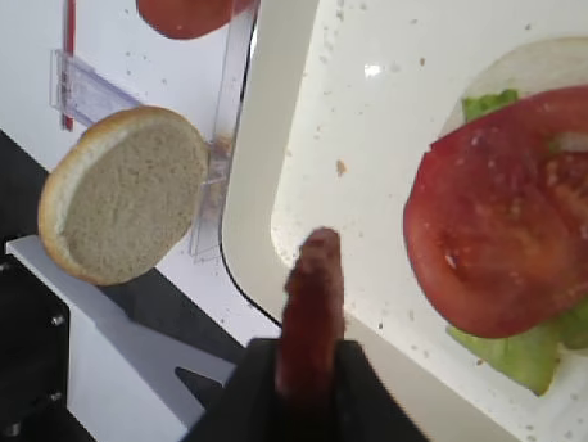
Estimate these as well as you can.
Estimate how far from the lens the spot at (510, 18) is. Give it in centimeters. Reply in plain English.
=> The distance from the camera to the spot at (510, 18) is 19.9 centimeters.
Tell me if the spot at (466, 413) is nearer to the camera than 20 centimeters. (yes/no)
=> no
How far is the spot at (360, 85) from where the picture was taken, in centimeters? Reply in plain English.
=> Relative to the camera, the spot at (360, 85) sits at a depth of 24.5 centimeters.
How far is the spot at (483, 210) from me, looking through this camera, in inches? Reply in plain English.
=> From where the picture was taken, the spot at (483, 210) is about 7.5 inches away.
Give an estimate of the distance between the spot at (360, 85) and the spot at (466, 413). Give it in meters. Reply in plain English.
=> The Euclidean distance from the spot at (360, 85) to the spot at (466, 413) measures 0.134 meters.
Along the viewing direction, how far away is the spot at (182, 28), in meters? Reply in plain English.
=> From where the picture was taken, the spot at (182, 28) is about 0.252 meters away.
